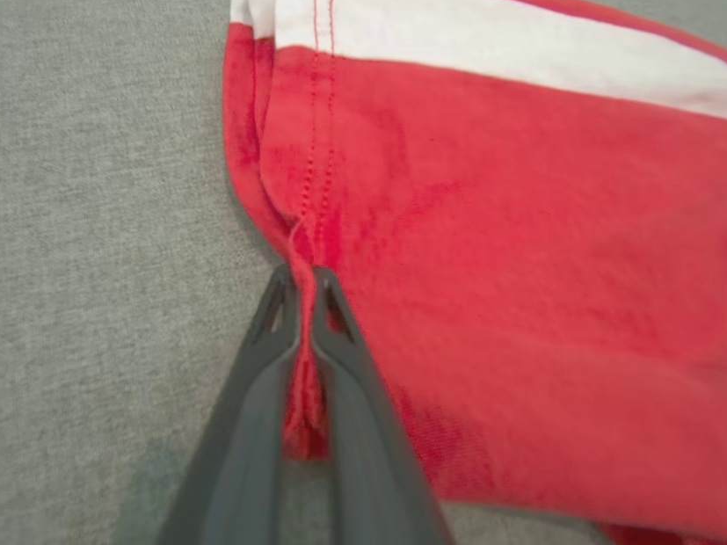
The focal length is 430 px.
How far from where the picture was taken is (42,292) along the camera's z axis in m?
0.087

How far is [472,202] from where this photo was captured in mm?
118

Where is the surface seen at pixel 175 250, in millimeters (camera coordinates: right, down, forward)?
(-47, -5, 100)

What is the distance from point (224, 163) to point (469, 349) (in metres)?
0.079

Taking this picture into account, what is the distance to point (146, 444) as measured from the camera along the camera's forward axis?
0.082m

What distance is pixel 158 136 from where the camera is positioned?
4.44 inches

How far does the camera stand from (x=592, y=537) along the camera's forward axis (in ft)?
0.327

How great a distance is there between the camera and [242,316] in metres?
0.098

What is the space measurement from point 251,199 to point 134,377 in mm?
51

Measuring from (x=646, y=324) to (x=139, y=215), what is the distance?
130 mm

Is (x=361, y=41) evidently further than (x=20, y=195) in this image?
Yes

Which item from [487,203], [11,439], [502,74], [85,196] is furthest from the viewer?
[502,74]

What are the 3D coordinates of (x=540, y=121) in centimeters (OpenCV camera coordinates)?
(5.1, -4.5, 13.6)

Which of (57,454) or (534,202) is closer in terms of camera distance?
(57,454)

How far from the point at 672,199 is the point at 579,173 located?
27 mm

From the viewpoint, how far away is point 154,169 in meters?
0.108

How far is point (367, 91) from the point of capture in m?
0.125

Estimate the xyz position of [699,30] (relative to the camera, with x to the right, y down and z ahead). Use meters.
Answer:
(0.156, -0.113, 0.218)

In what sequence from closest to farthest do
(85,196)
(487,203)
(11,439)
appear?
(11,439)
(85,196)
(487,203)

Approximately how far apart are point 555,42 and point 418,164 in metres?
0.074

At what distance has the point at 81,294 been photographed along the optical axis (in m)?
0.089

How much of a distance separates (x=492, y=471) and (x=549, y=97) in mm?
110

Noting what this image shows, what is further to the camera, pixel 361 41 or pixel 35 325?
pixel 361 41
